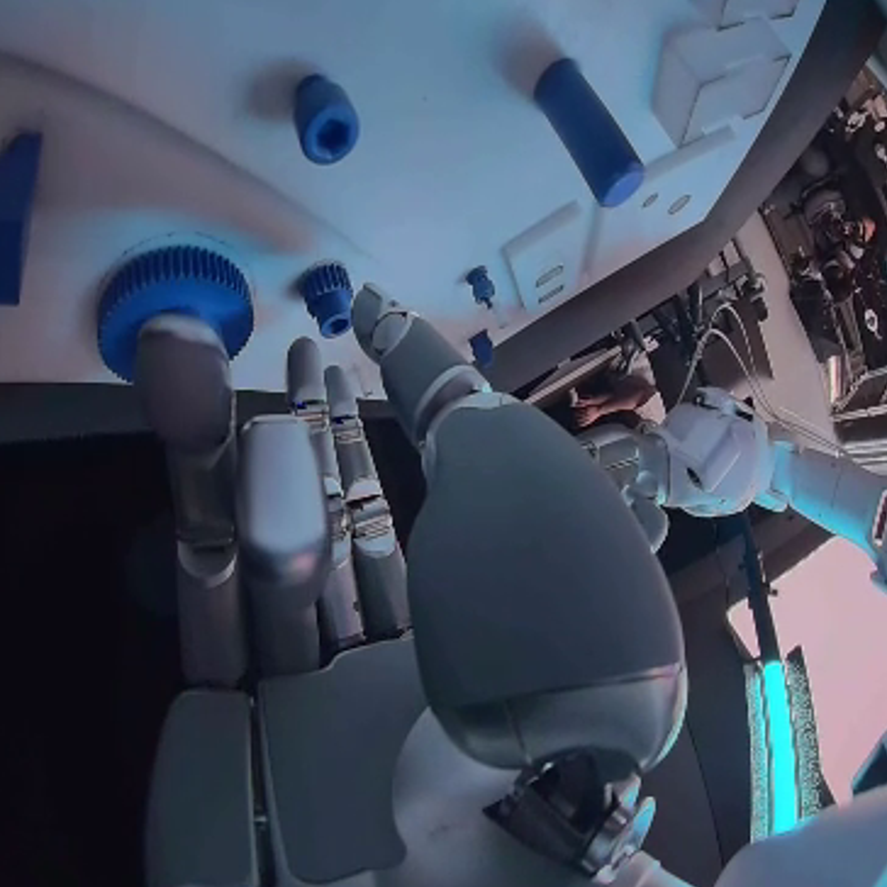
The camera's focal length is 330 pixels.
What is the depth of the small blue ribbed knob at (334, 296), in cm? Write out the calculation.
Actual size ≈ 2.1 cm
Endpoints: (308, 311), (353, 286)
Size in pixels = √((353 − 308)² + (311 − 286)²) = 51 px
Distance = focal length × actual size ÷ size in pixels = 330 × 2.1 ÷ 51 = 13.6 cm
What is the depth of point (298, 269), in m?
0.124
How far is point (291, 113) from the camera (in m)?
0.058
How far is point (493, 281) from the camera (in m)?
0.209
